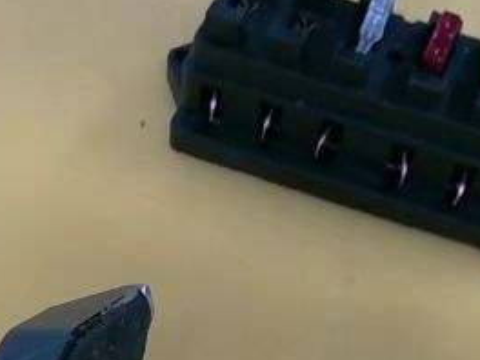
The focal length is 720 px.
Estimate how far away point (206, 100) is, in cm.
18.1
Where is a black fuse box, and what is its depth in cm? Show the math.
Pixel: (371, 131)
Edges: (353, 206), (411, 22)
Size in pixels = sqrt((411 - 353)**2 + (206 - 22)**2) = 193 px
Actual size ~ 5.1 cm
Distance from the camera = focal length * actual size / size in pixels = 720 * 5.1 / 193 = 19.0 cm
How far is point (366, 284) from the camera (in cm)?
17.7
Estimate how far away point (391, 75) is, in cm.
17.7
